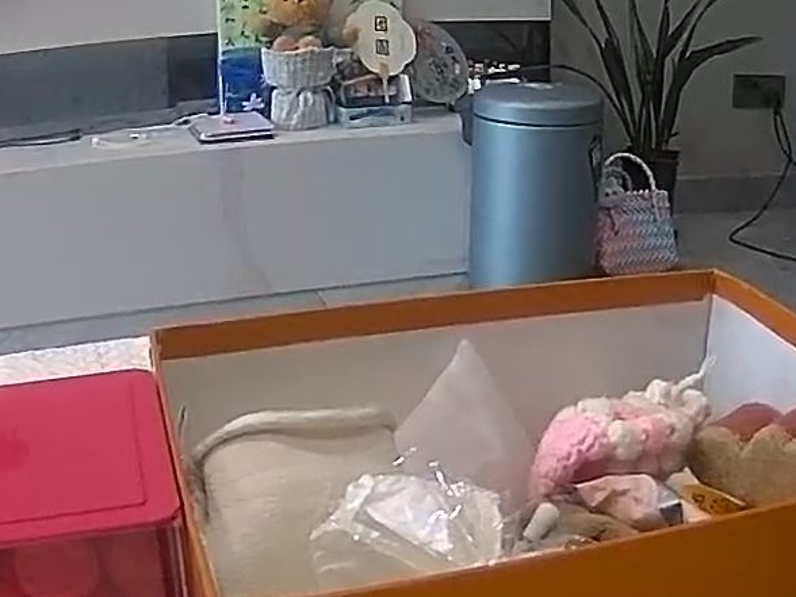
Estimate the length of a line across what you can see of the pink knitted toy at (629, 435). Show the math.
True span: about 7.9 cm
Endpoints: (536, 452), (703, 422)
Span in pixels = sqrt((703 - 536)^2 + (452 - 422)^2) = 170 px
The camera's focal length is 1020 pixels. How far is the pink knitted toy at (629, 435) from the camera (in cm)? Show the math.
Distance from the camera = focal length * true span / span in pixels = 1020 * 7.9 / 170 = 47.4 cm
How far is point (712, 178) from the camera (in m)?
2.407
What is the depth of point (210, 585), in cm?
27.0
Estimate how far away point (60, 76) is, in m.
1.950
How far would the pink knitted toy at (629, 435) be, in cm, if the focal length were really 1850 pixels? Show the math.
Distance from the camera = focal length * true span / span in pixels = 1850 * 7.9 / 170 = 86.0 cm
